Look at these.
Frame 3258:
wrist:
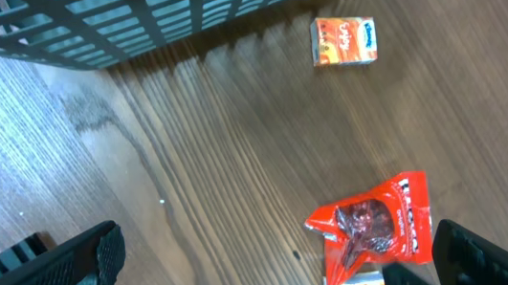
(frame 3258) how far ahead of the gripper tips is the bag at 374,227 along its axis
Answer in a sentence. In the gripper's forward direction, the gap from the tips to the bag at 374,227 measures 7.4 in.
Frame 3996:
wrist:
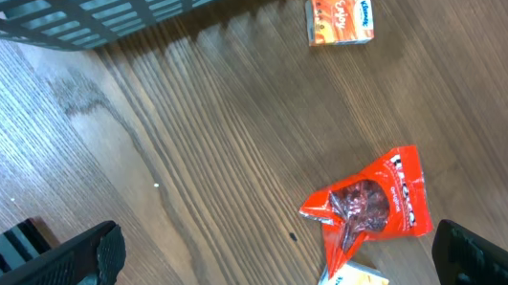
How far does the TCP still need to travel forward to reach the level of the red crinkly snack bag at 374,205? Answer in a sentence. To be level with the red crinkly snack bag at 374,205, the gripper must still advance 7.9 in.
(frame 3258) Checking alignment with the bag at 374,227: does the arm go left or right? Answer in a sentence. Compared with the jaws, the bag at 374,227 is off to the right.
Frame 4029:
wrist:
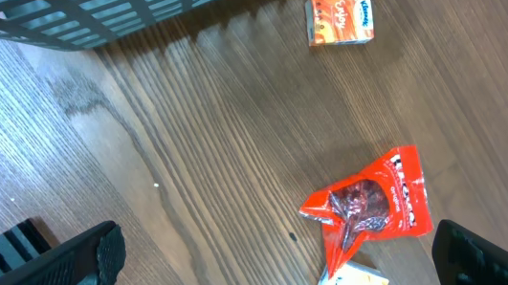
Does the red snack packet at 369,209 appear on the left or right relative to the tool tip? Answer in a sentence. To line up with the red snack packet at 369,209, the gripper must shift right.
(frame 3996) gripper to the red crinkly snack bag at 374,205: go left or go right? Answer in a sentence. The red crinkly snack bag at 374,205 is positioned to the gripper's right.
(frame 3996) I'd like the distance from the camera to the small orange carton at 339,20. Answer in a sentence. The distance between the camera and the small orange carton at 339,20 comes out to 13.8 in.
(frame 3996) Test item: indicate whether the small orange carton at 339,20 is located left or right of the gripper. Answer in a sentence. With the gripper as reference, the small orange carton at 339,20 sits to the right.
